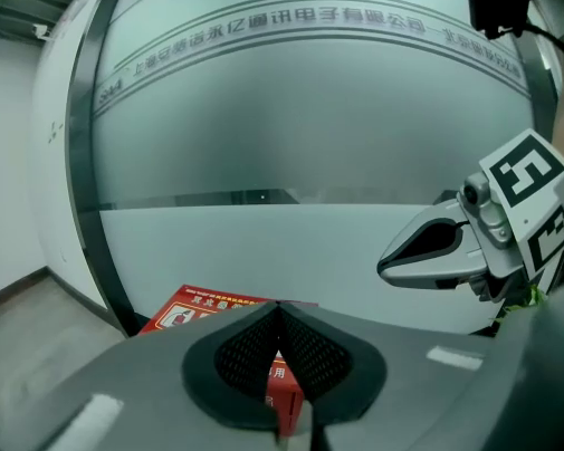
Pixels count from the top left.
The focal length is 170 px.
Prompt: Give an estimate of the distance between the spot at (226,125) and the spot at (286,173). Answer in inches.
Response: Roughly 8.2 inches

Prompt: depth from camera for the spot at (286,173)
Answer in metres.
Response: Roughly 0.410 metres

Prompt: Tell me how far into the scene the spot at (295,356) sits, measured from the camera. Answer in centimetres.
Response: Roughly 8.3 centimetres

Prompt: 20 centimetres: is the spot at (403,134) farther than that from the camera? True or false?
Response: True

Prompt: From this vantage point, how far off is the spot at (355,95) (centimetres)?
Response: Roughly 32.4 centimetres

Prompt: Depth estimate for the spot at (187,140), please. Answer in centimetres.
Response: Roughly 41.6 centimetres

